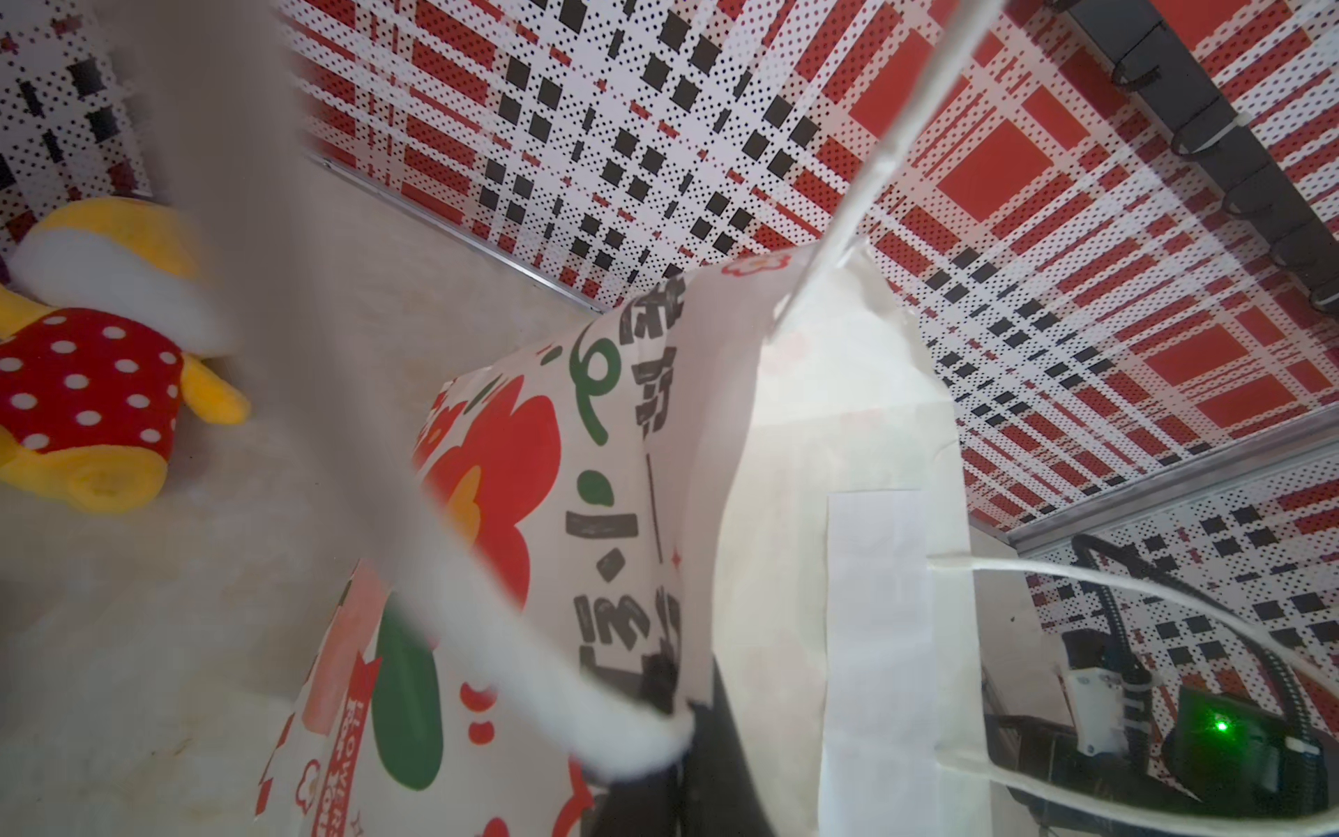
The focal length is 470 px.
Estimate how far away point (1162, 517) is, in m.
0.687
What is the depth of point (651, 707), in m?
0.075
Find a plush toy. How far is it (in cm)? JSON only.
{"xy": [141, 306], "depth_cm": 27.9}
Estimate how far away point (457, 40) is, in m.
0.419
